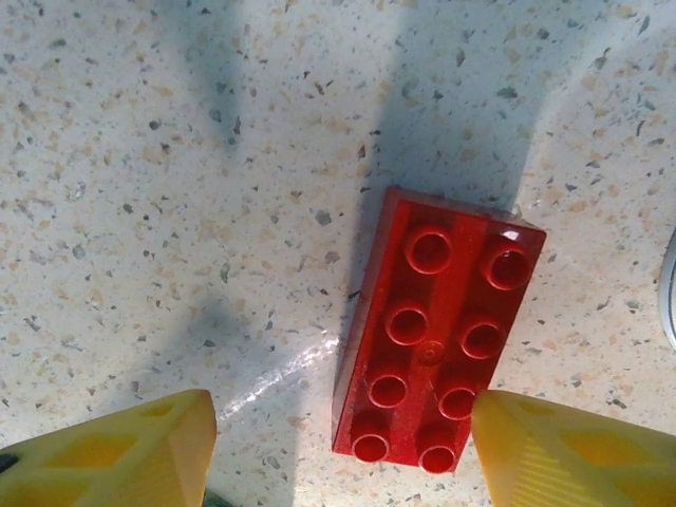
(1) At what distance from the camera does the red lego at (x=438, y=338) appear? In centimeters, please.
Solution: About 9.3 centimeters
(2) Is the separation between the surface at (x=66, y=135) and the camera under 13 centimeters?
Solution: Yep
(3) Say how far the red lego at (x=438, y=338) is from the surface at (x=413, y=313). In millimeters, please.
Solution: About 9 millimeters
